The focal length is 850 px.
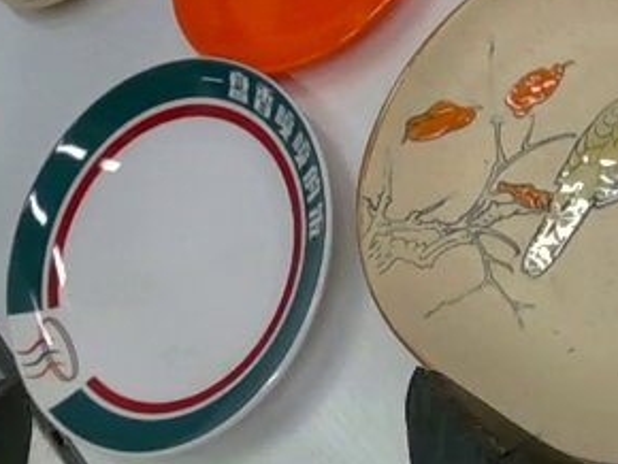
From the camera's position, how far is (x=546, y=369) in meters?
0.307

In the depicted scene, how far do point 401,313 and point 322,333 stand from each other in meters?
0.050

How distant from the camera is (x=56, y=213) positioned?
457 mm

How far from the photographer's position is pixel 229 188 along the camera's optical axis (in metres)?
0.411

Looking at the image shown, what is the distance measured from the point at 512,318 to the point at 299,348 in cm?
9.7

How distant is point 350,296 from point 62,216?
18.1 cm

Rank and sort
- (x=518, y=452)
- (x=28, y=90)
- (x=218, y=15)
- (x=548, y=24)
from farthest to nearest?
(x=28, y=90)
(x=218, y=15)
(x=548, y=24)
(x=518, y=452)

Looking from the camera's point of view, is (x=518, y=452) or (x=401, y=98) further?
(x=401, y=98)

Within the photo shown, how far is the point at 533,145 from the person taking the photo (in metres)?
0.338

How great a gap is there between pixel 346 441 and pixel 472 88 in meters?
0.155

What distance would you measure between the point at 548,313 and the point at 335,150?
127 mm

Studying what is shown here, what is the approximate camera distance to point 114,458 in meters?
0.409

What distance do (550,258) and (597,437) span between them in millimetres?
70

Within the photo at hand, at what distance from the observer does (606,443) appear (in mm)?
283

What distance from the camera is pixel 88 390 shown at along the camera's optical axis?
41.3cm

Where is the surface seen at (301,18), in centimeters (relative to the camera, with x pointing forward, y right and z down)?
(41.6, -0.4, -10.3)

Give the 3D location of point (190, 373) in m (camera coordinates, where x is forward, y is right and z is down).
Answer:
(0.391, -0.056, 0.067)

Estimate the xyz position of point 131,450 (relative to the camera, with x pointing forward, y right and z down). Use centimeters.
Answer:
(37.8, -8.2, 10.1)

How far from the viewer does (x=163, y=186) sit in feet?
1.417

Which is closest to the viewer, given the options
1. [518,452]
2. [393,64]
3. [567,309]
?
[518,452]

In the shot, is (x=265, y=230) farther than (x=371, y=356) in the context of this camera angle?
Yes

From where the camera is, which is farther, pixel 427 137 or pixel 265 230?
pixel 265 230

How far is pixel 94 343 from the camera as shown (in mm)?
425
